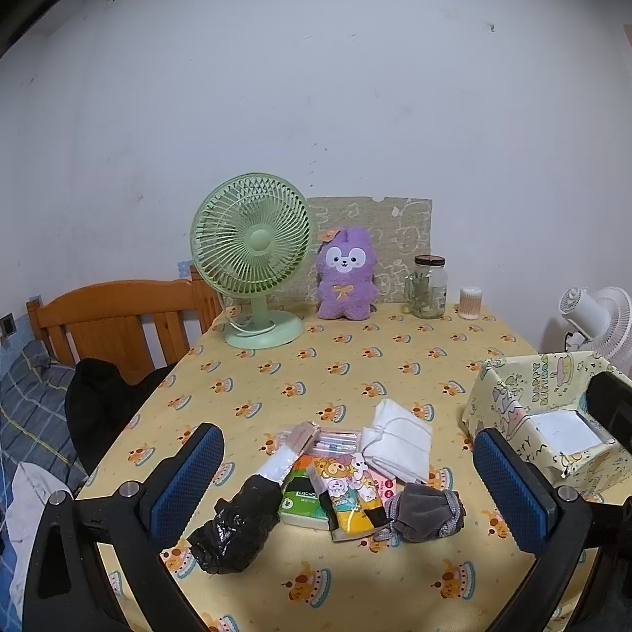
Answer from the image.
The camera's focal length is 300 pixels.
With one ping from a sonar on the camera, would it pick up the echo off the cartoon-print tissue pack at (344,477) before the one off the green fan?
yes
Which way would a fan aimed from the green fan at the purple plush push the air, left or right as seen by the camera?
right
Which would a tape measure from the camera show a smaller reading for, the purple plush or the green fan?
the green fan
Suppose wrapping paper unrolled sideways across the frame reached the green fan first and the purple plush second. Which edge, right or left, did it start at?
left
